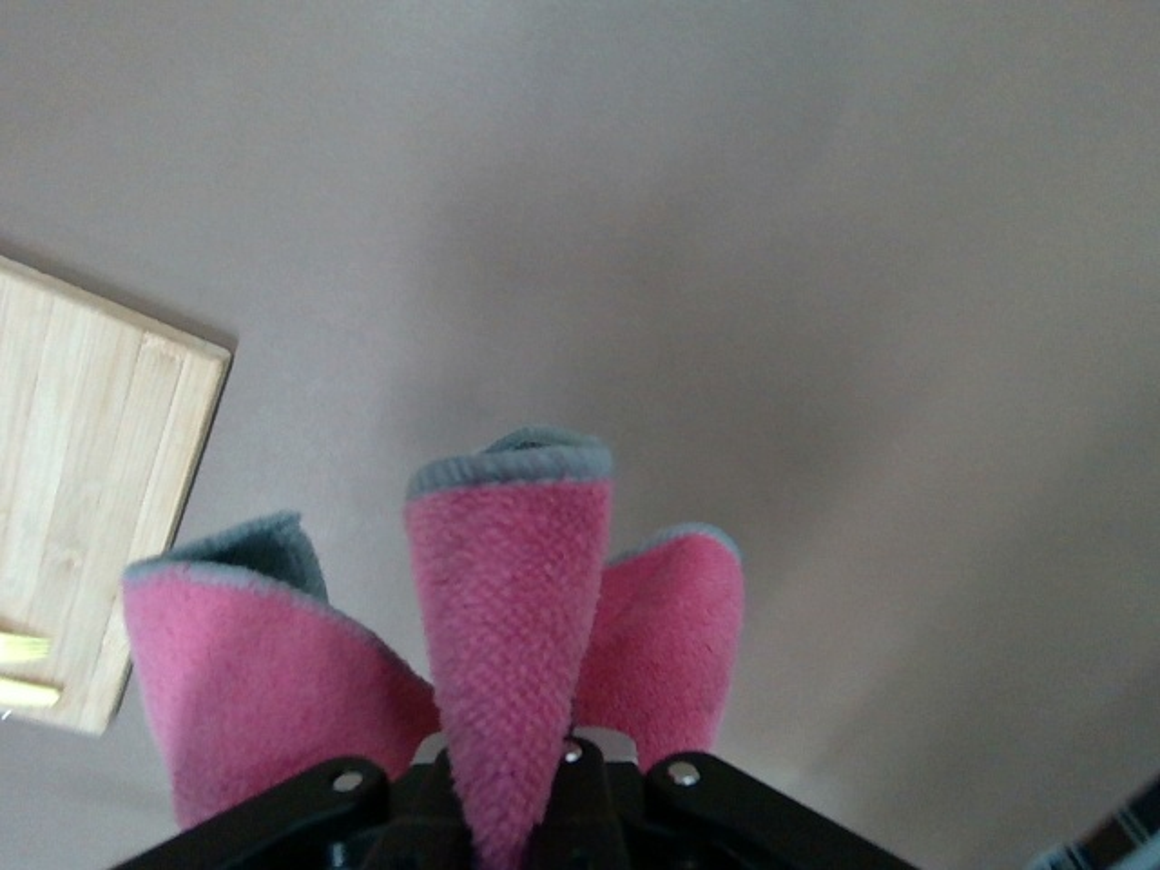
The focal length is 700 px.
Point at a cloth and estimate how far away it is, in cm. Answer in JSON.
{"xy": [267, 684], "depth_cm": 14.5}
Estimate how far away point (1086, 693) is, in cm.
54.4
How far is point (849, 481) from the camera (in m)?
0.451
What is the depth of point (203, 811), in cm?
13.6
